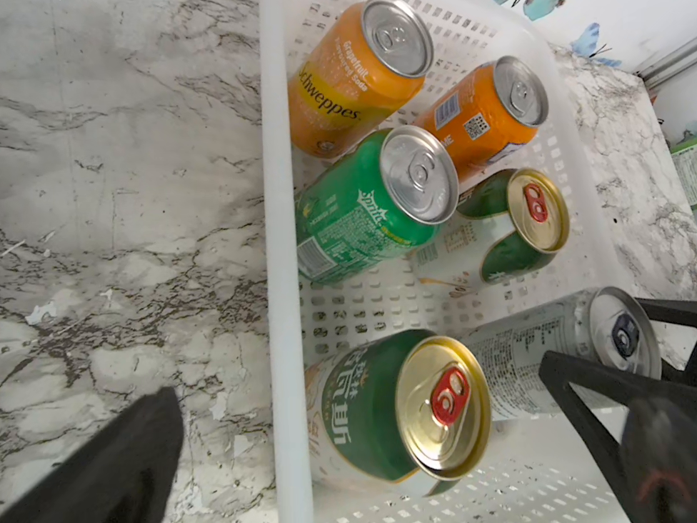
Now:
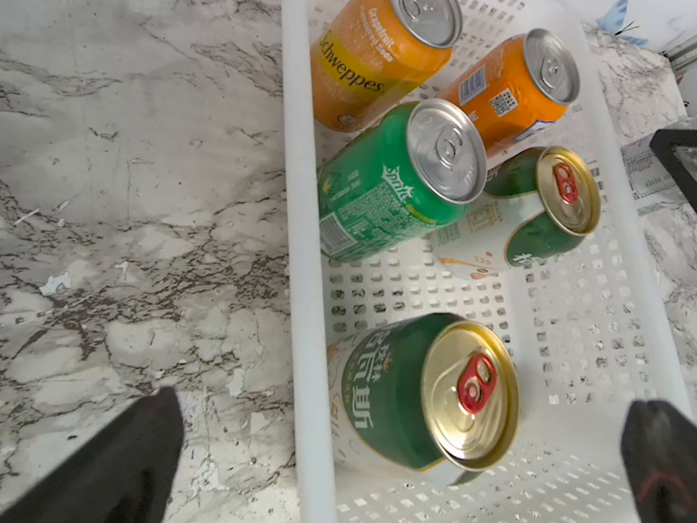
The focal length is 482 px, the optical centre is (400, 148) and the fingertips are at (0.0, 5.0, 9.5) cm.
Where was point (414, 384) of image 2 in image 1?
[389, 397]
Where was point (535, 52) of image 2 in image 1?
[505, 78]
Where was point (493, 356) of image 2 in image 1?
[466, 370]
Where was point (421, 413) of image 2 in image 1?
[396, 425]
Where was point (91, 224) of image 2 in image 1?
[77, 254]
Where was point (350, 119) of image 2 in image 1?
[329, 145]
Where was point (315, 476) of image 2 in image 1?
[293, 490]
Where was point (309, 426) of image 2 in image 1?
[287, 440]
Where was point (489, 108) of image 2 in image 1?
[463, 132]
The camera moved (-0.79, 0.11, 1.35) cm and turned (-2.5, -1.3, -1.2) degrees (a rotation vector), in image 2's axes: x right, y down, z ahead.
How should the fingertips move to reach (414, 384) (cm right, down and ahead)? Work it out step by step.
Same point in image 1: (389, 397)
Lens distortion: small
With the camera's turn undone = (389, 397) rotated by (2.5, 1.3, 1.2) degrees = (395, 371)
Disparity in x = 395 - 414 = -19 px
Pixels from centre = 395 - 400 = -5 px
Depth = (focal length * move right - pixels from centre * move ahead) / disparity = (482 * (-0.79) - (-5) * 1.35) / (-19) = (-380.78 - (-6.75)) / (-19) = -374.03 / (-19) = 19.7 cm
Right of the camera ~ 0.6 cm
Down from the camera ~ 9.0 cm
From the fingertips = (right, down, depth) - fingertips = (0.6, 9.0, 19.7) - (0.0, 5.0, 9.5) = (0.6, 4.0, 10.2) cm
Is that point where the fingertips would close? no
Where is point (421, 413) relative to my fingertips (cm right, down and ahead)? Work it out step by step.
Same point in image 1: (396, 425)
Lens distortion: small
With the camera's turn undone = (396, 425) rotated by (2.5, 1.3, 1.2) degrees = (401, 398)
Disparity in x = 401 - 421 = -20 px
Pixels from centre = 401 - 400 = 1 px
Depth = (focal length * move right - pixels from centre * move ahead) / disparity = (482 * (-0.79) - 1 * 1.35) / (-20) = (-380.78 - 1.35) / (-20) = -382.13 / (-20) = 19.1 cm
Right of the camera ~ 0.8 cm
Down from the camera ~ 9.8 cm
From the fingertips = (right, down, depth) - fingertips = (0.8, 9.8, 19.1) - (0.0, 5.0, 9.5) = (0.8, 4.8, 9.6) cm
Is that point where the fingertips would close? no
